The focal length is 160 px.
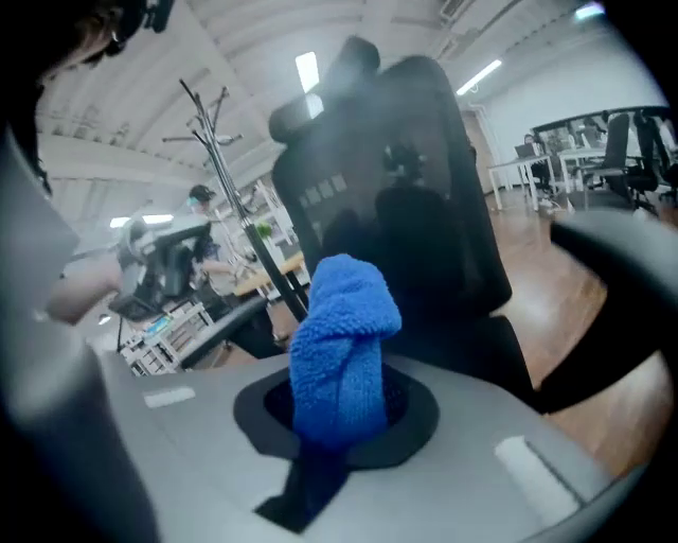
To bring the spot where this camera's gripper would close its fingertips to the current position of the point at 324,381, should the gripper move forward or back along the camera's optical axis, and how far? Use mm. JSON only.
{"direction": "back", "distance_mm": 45}

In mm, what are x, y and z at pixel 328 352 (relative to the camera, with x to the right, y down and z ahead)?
(-5, 35, 64)

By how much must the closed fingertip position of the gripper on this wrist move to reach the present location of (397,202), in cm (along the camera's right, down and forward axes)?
(10.9, -17.6, 16.2)

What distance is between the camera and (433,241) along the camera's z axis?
253 millimetres

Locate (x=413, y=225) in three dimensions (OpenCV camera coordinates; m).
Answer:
(0.127, -0.079, 0.264)

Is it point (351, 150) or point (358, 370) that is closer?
point (358, 370)

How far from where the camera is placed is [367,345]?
70 mm

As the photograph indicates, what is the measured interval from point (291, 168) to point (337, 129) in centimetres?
16.0

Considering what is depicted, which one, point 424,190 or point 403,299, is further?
point 403,299

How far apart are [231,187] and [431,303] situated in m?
0.749

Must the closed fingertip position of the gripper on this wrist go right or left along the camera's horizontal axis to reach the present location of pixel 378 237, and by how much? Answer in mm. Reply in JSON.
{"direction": "right", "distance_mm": 80}

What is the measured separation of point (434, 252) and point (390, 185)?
14.6 cm

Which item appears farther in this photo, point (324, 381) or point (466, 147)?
point (466, 147)

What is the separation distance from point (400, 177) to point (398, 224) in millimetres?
84

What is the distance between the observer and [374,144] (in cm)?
26.0

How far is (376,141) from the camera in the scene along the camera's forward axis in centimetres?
25.6

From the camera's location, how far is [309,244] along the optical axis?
41.1cm

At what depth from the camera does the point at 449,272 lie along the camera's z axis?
256 millimetres

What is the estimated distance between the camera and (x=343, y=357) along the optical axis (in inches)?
2.51

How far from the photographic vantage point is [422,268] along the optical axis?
10.98 inches

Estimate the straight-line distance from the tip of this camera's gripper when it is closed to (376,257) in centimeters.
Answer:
23.8

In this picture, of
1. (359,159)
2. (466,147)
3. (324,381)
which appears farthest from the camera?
(359,159)

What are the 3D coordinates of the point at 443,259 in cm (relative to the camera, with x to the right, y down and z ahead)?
(17.8, -1.9, 25.4)

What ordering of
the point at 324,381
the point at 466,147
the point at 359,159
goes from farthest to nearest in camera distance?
the point at 359,159 > the point at 466,147 > the point at 324,381

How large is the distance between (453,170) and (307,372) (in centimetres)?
31.4

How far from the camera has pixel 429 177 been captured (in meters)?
0.226

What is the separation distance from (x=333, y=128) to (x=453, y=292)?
0.436 meters
